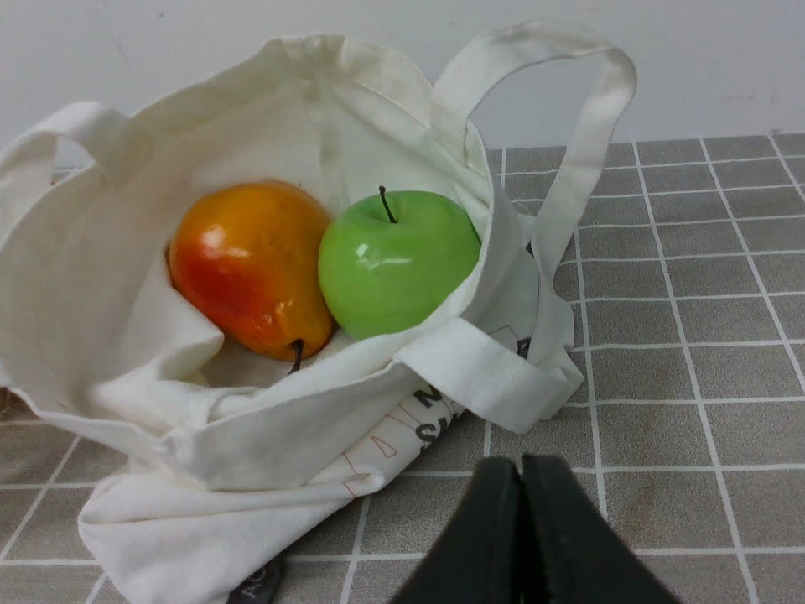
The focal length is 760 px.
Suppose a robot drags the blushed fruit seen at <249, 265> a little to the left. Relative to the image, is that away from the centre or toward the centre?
away from the centre
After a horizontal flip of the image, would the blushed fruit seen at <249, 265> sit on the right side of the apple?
yes
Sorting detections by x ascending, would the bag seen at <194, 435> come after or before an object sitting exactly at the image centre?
before
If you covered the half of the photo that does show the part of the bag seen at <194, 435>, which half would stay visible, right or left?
right
